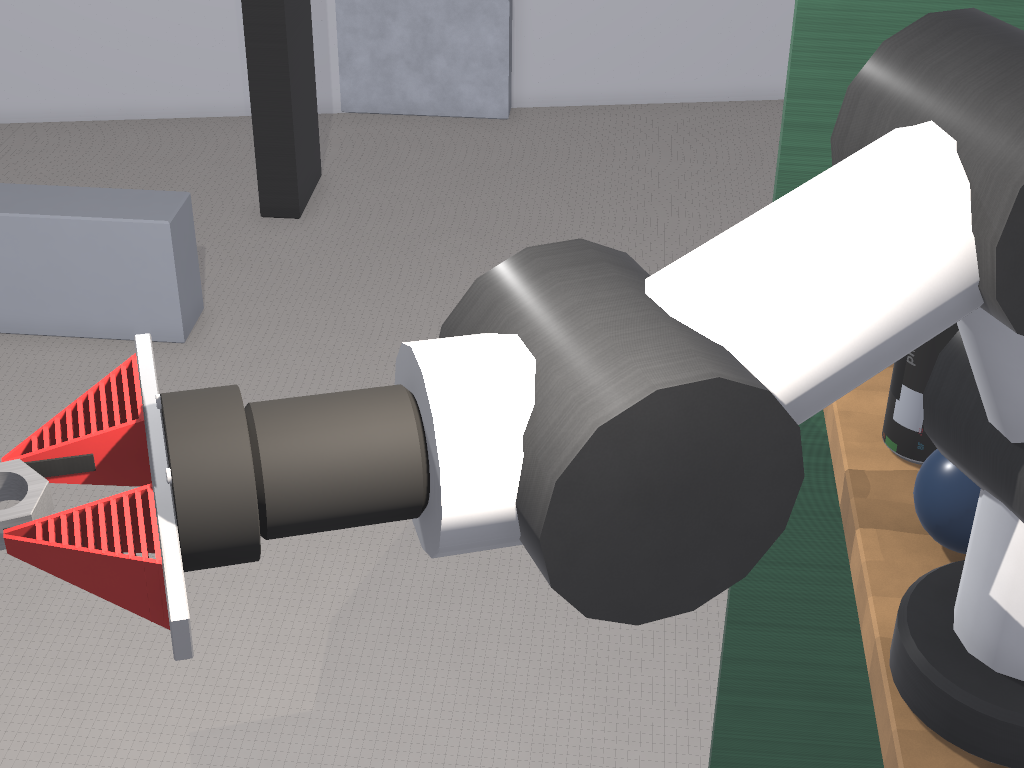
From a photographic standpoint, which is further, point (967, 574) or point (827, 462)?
point (827, 462)

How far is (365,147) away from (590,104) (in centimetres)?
63.3

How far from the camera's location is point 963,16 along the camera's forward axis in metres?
0.573

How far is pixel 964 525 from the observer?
79.7cm

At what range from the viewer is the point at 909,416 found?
0.892 metres

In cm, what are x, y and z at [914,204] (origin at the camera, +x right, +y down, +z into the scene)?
(14.3, -6.4, 51.5)

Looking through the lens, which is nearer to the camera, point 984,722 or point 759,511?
point 759,511

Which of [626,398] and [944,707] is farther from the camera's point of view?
[944,707]

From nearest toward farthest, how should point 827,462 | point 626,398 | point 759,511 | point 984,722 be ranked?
point 626,398, point 759,511, point 984,722, point 827,462

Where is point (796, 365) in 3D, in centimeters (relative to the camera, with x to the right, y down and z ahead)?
(9.8, -0.6, 50.1)

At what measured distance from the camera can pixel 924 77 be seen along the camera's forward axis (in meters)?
0.550

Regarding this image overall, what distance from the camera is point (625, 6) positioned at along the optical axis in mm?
3654

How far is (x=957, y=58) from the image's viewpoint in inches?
21.55

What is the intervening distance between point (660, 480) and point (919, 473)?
40.0 centimetres

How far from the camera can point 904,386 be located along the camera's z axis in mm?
887

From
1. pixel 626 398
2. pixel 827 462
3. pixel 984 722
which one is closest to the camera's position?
pixel 626 398

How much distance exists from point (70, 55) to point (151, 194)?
107.9 centimetres

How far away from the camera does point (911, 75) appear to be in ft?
1.824

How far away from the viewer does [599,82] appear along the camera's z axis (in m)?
3.753

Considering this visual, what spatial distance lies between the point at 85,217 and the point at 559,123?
1.437 metres

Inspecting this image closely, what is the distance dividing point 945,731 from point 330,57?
3.172 m

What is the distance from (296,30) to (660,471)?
2740 mm

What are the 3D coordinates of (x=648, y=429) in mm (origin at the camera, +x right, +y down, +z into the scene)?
(43, 14, 456)
